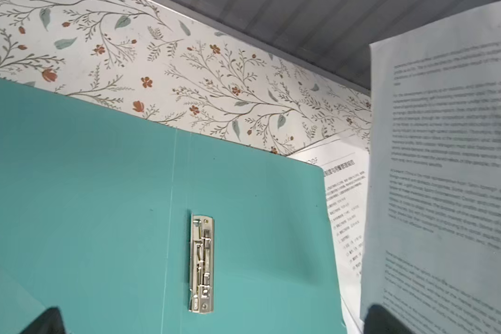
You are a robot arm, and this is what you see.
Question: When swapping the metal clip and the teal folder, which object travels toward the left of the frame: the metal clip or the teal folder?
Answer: the metal clip

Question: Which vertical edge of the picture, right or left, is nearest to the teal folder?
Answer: left

